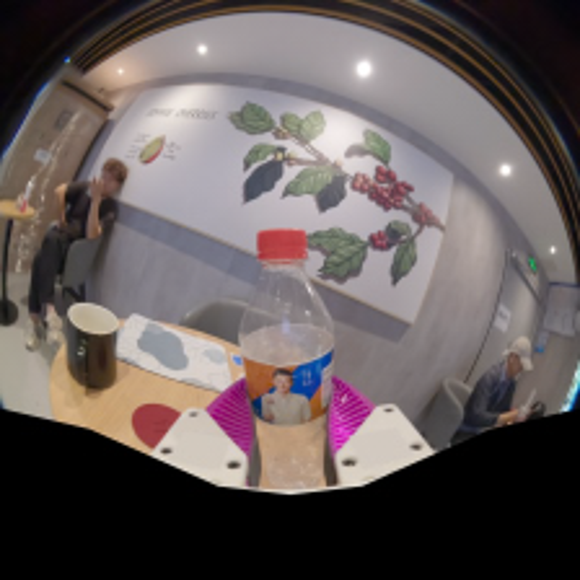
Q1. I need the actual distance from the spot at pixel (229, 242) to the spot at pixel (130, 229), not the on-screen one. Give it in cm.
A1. 85.4 cm

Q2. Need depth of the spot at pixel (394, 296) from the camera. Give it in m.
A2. 1.305 m

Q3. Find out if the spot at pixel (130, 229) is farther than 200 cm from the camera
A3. No

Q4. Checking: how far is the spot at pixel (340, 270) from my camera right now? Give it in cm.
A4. 129.3 cm

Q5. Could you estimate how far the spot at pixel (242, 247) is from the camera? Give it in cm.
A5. 129.4 cm

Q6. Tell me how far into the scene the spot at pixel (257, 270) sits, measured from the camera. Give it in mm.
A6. 1340 mm

